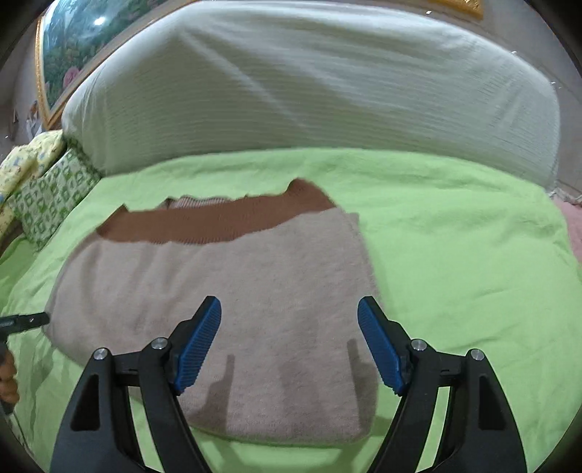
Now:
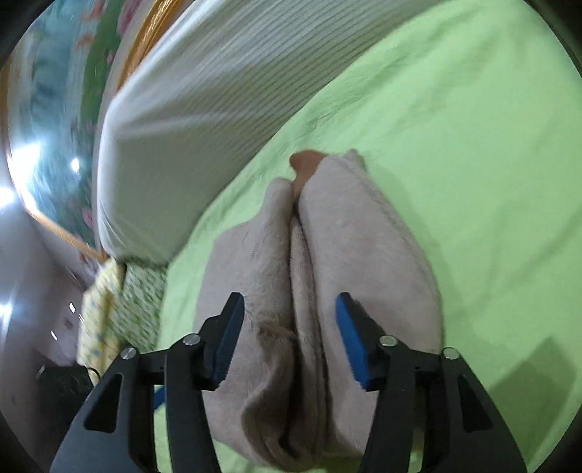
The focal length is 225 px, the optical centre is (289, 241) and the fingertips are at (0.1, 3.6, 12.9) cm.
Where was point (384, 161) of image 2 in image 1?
[375, 237]
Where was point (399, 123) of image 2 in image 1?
[397, 220]
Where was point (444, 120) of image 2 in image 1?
[428, 241]
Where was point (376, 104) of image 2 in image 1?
[387, 193]
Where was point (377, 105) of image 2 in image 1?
[387, 193]
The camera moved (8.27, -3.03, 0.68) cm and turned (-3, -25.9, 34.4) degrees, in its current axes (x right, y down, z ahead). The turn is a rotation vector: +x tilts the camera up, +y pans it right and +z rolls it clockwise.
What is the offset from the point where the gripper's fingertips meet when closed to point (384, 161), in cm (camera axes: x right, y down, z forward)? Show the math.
Same point in image 1: (375, 237)
Lens distortion: large, but it has little effect on this depth
Corrected for the turn = (375, 237) rotated by (3, 25.9, -34.4) degrees = (491, 121)
Shift in x = 491 - 384 = 107 px
Pixels from centre = 491 - 289 = 202 px
Depth = (focal length * move right - pixels from centre * move ahead) / shift = (225 * 8.27 - 202 * 0.68) / 107 = (1860.75 - 137.36) / 107 = 1723.39 / 107 = 16.1 cm
Right of the camera: about 7.6 cm
Down from the camera: about -6.4 cm
From the fingertips = (right, down, depth) - fingertips = (7.6, -6.4, 16.1) - (0.1, 3.6, 12.9) = (7.5, -10.0, 3.2) cm
Between the fingers? no
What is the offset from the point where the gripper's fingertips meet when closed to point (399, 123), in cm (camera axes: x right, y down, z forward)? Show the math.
Same point in image 1: (397, 220)
Lens distortion: large, but it has little effect on this depth
Corrected for the turn = (397, 220) rotated by (3, 25.9, -34.4) degrees = (511, 78)
Shift in x = 511 - 399 = 112 px
Pixels from centre = 511 - 289 = 222 px
Depth = (focal length * move right - pixels from centre * move ahead) / shift = (225 * 8.27 - 222 * 0.68) / 112 = (1860.75 - 150.96) / 112 = 1709.79 / 112 = 15.3 cm
Right of the camera: about 9.1 cm
Down from the camera: about -9.8 cm
From the fingertips = (right, down, depth) - fingertips = (9.1, -9.8, 15.3) - (0.1, 3.6, 12.9) = (9.0, -13.4, 2.4) cm
Between the fingers? no
